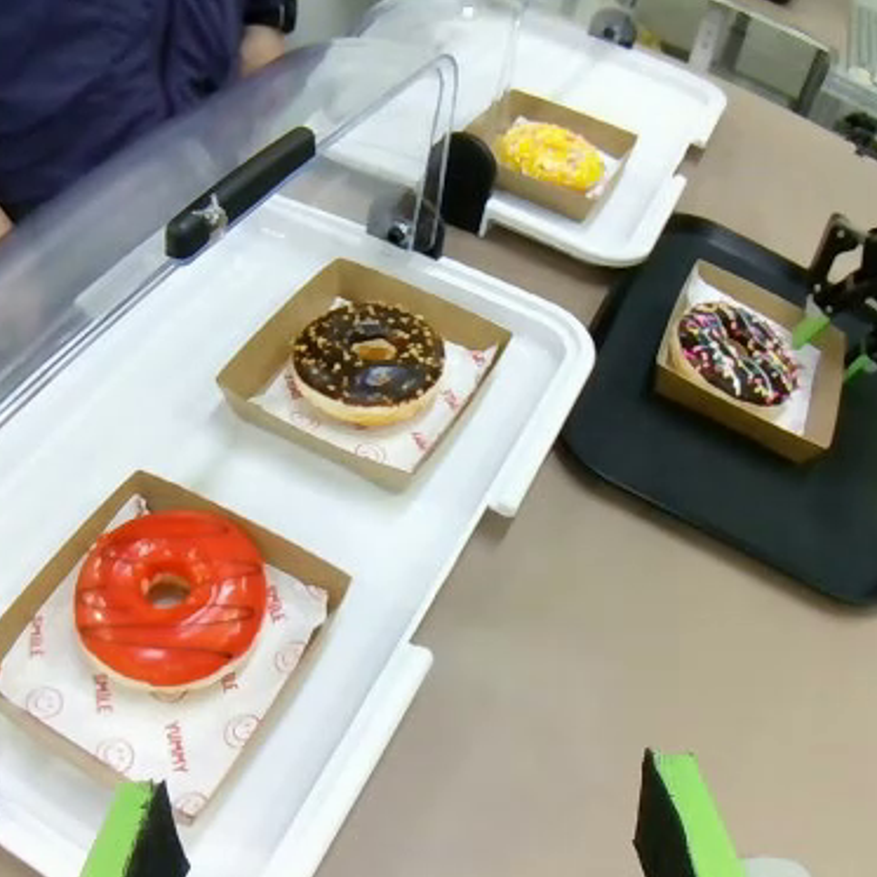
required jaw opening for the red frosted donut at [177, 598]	3.5 inches
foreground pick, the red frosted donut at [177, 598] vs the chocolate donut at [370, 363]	the red frosted donut
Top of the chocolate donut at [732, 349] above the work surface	1.6 inches
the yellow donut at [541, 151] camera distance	25.8 inches
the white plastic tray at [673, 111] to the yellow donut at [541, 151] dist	10.5 inches
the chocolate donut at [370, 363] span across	3.5 inches
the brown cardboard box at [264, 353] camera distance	19.7 inches
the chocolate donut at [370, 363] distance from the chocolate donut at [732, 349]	9.9 inches
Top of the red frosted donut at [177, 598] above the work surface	1.7 inches
